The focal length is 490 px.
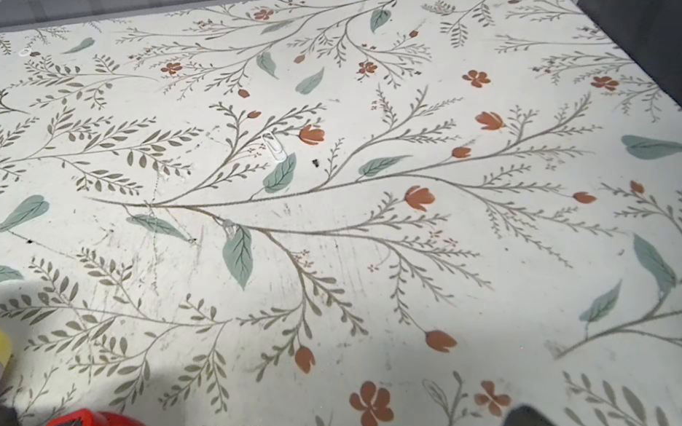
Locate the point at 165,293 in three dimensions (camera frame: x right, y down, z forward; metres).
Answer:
(-0.085, 0.035, 0.229)

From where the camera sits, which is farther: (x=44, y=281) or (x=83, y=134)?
(x=83, y=134)

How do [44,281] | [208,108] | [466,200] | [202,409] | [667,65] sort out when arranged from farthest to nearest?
[667,65] > [208,108] > [466,200] > [44,281] > [202,409]

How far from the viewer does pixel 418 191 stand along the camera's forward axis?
0.273 m

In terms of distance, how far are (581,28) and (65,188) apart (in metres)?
0.369

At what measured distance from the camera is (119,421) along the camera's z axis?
0.555 feet

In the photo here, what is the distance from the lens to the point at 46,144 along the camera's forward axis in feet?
0.953

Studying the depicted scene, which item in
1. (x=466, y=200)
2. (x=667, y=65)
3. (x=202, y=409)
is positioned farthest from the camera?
(x=667, y=65)

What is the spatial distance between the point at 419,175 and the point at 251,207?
0.094m

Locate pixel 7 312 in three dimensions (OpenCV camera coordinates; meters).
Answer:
(-0.161, 0.044, 0.220)

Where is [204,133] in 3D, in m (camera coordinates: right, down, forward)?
(-0.088, -0.048, 0.299)

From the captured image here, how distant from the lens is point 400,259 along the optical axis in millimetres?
245

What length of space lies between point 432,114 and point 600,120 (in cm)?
9.5

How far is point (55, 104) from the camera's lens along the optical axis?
12.40 inches

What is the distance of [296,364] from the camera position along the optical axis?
0.212 meters

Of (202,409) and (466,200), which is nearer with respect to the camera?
(202,409)

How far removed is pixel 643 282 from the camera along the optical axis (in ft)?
0.797

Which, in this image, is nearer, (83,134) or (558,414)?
(558,414)

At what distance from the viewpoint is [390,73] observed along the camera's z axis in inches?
13.31

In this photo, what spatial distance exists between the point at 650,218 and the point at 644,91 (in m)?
0.104

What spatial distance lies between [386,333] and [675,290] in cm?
12.6

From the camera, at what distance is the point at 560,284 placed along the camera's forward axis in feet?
0.790

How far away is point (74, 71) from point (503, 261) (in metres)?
0.314
